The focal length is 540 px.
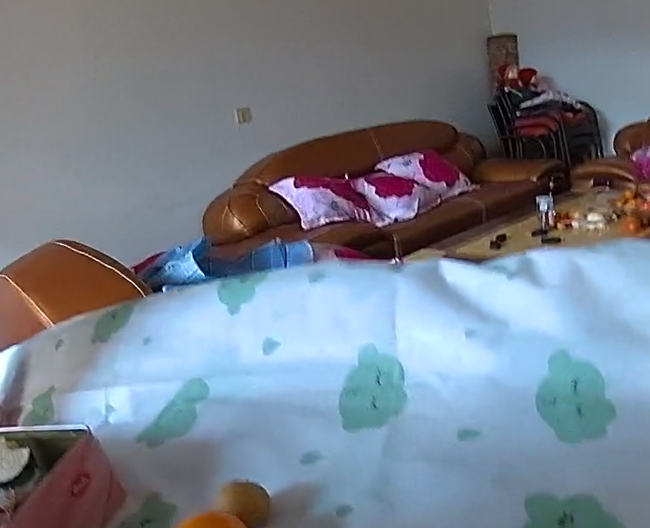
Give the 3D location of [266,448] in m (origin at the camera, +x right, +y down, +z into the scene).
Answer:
(-0.036, 0.104, 0.296)

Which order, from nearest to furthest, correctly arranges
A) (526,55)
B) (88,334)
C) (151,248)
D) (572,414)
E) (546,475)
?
(546,475)
(572,414)
(88,334)
(151,248)
(526,55)

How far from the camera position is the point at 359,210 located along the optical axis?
2.56m

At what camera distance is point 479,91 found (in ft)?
13.78

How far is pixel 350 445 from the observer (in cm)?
28.0

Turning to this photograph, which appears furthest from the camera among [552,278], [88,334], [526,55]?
[526,55]

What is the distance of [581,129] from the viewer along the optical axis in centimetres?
367.3

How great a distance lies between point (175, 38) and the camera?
8.893ft

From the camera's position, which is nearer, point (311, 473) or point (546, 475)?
point (546, 475)

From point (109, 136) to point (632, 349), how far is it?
8.853 feet

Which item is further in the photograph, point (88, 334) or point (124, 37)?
point (124, 37)

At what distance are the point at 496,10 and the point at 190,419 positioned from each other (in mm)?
4778

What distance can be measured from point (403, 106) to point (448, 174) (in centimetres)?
83.9

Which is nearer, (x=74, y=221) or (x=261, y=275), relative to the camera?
(x=261, y=275)

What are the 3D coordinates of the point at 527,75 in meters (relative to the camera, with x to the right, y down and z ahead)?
(1.494, -1.583, 3.919)

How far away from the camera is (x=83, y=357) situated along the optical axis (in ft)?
1.46

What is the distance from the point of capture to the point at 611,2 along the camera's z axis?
11.325 feet

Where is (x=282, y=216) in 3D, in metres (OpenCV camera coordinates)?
(-0.209, -0.233, 2.615)

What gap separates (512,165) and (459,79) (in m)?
1.06

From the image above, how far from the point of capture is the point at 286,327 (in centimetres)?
37.7

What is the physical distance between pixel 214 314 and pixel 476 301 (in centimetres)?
19.7

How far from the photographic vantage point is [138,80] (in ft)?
8.54

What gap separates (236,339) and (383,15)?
3709 mm
